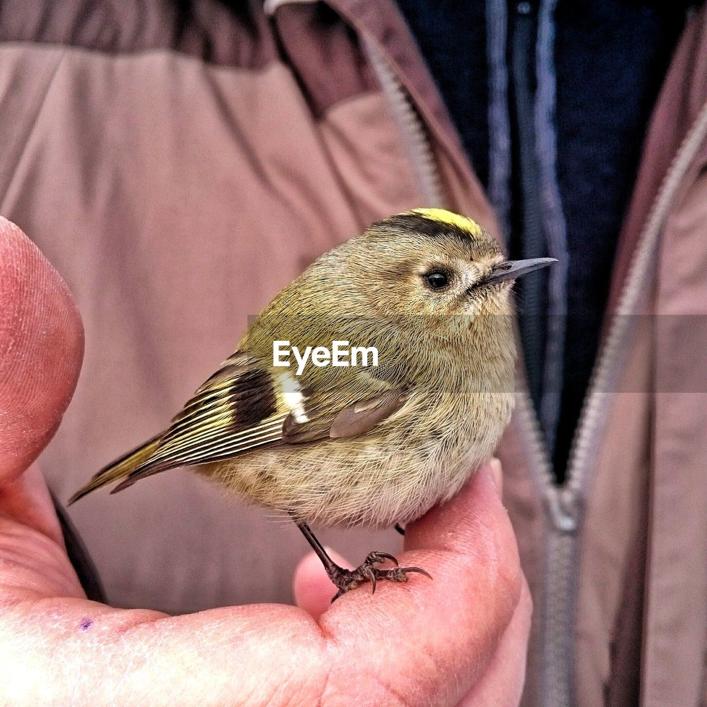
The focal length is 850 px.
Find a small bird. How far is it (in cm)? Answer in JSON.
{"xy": [359, 385], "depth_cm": 13.0}
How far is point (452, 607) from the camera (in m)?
0.13
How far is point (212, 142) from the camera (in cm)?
18.6
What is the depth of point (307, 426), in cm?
13.1
